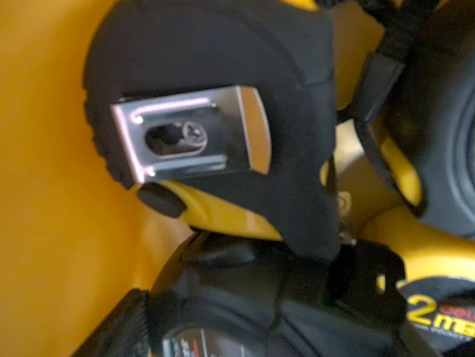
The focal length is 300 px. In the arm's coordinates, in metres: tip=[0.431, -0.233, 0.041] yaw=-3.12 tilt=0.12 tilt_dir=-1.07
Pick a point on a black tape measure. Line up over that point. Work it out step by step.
Black tape measure: at (212, 88)
Going straight down, the gripper lands at: (249, 309)
Offset right in the image ≈ -0.007 m
Offset up in the image ≈ 0.069 m
Image right, in the arm's axes = (cos(yaw), sin(yaw)) = (cos(-3.12), sin(-3.12)) = (-1.000, -0.022)
Image up, in the arm's axes = (-sin(yaw), cos(yaw)) = (0.022, -1.000)
Move = offset right × image right + offset up × image up = -0.007 × (-1.000, -0.022) + 0.069 × (0.022, -1.000) = (0.009, -0.069) m
Goal = tip + move = (0.431, -0.233) + (0.009, -0.069) = (0.440, -0.302) m
Distance to move = √(0.009² + (-0.069)²) = 0.070 m
Lined up already (within 0.02 m)? 0.070 ≥ 0.02, so no
